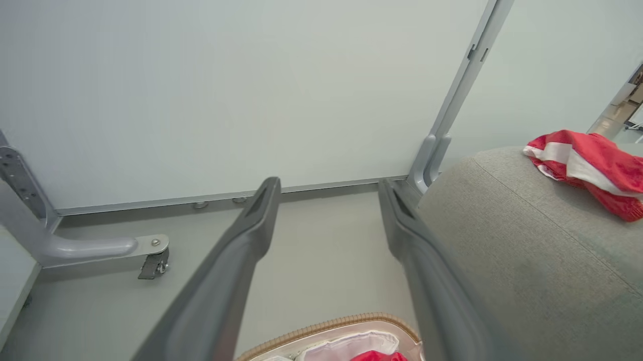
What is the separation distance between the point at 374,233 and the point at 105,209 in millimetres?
674

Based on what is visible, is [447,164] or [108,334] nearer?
[108,334]

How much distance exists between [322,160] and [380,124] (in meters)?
0.185

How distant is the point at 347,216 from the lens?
74.1cm

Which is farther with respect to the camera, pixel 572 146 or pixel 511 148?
pixel 511 148

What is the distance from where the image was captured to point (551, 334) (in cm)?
31.7

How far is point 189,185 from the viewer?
22.48 inches

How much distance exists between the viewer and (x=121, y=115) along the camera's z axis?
0.433 meters

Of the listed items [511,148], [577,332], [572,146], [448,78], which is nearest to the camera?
[577,332]

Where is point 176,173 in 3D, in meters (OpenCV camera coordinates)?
(-0.330, 0.005, 0.541)

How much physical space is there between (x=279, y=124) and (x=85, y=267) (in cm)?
51.3

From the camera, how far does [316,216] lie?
2.359ft

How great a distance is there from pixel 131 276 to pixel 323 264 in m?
0.416

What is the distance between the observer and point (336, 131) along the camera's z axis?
0.628 metres

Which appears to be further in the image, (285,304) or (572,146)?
(285,304)

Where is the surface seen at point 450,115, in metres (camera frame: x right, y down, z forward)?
(0.389, -0.171, 0.739)

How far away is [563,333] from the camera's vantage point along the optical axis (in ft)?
1.001

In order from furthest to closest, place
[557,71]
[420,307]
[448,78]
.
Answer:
[557,71] → [448,78] → [420,307]

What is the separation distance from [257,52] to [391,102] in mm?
353

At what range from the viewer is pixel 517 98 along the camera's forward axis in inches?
31.34

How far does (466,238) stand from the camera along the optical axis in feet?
1.446

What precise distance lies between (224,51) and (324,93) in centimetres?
22.0

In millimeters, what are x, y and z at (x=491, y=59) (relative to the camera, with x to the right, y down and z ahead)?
(469, -311, 664)
